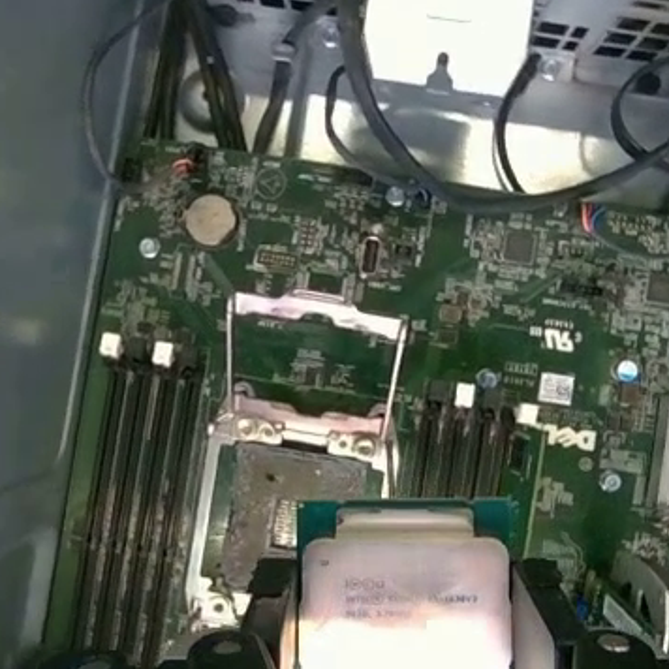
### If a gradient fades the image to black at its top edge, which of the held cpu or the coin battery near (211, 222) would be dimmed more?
the coin battery

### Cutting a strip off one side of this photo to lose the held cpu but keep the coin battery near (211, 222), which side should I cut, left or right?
right

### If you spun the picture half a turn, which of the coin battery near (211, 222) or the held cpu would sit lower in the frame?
the coin battery

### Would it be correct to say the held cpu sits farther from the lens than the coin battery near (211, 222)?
no

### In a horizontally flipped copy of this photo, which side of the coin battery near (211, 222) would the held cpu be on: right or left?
left

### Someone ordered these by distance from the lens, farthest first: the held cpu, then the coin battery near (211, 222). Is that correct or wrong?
wrong

